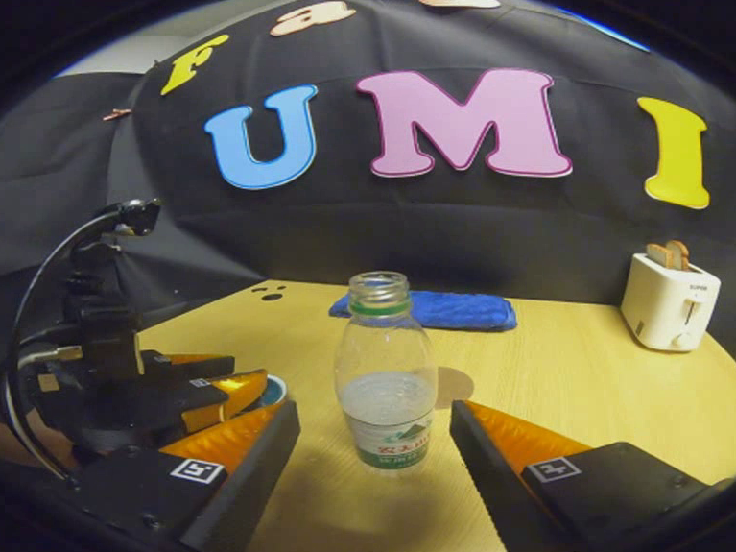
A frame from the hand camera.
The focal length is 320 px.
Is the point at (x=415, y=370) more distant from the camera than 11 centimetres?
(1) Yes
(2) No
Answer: 1
